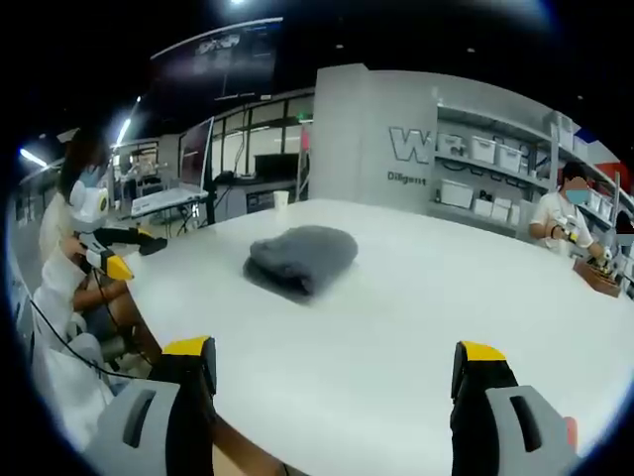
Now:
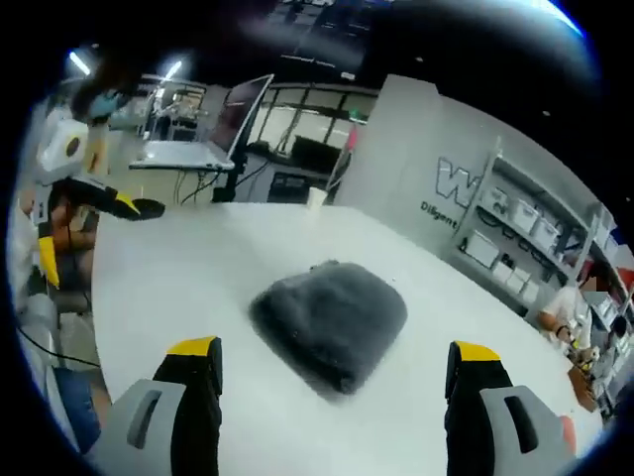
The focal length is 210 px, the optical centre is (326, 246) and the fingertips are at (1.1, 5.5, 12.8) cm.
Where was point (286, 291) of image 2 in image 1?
[259, 246]
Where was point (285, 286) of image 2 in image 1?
[258, 243]
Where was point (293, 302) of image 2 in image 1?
[266, 251]
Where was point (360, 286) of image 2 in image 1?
[313, 233]
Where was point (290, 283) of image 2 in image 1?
[262, 241]
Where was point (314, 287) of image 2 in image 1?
[279, 241]
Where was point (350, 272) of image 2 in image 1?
[306, 229]
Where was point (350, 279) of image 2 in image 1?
[305, 232]
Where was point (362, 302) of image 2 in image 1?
[315, 241]
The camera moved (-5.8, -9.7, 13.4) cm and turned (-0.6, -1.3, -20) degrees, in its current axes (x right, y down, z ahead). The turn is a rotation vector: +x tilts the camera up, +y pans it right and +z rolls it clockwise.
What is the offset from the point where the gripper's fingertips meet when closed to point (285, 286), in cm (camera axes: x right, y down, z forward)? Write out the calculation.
Same point in image 1: (258, 243)
Lens distortion: small
Without the rotation = (258, 243) rotated by (0.6, 1.3, 20) degrees = (269, 219)
Disparity in y = 219 − 286 = -67 px
Pixels from centre = 219 − 246 = -27 px
Depth = (focal length × move down − pixels from centre × move ahead) / disparity = (210 × (-9.7) − (-27) × 13.4) / (-67) = (-2037 − (-361.8)) / (-67) = -1675.2 / (-67) = 25.0 cm
Right of the camera = (x − centre x) × depth / focal length = (285 − 326) × 25.0 / 210 = -4.9 cm
Down from the camera = (y − centre y) × depth / focal length = (286 − 246) × 25.0 / 210 = 4.8 cm
From the fingertips = (right, down, depth) − fingertips = (-4.9, 4.8, 25.0) − (1.1, 5.5, 12.8) = (-6.0, -0.7, 12.2) cm
Would the fingertips close on that exact spot? no
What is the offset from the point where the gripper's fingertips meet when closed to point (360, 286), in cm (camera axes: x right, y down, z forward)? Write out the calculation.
Same point in image 1: (313, 233)
Lens distortion: small
Without the rotation = (313, 233) rotated by (0.6, 1.3, 20) degrees = (323, 228)
Disparity in y = 228 − 286 = -58 px
Pixels from centre = 228 − 246 = -18 px
Depth = (focal length × move down − pixels from centre × move ahead) / disparity = (210 × (-9.7) − (-18) × 13.4) / (-58) = (-2037 − (-241.2)) / (-58) = -1795.8 / (-58) = 31.0 cm
Right of the camera = (x − centre x) × depth / focal length = (360 − 326) × 31.0 / 210 = 5.0 cm
Down from the camera = (y − centre y) × depth / focal length = (286 − 246) × 31.0 / 210 = 5.9 cm
From the fingertips = (right, down, depth) − fingertips = (5.0, 5.9, 31.0) − (1.1, 5.5, 12.8) = (3.9, 0.4, 18.2) cm
Would the fingertips close on that exact spot? no
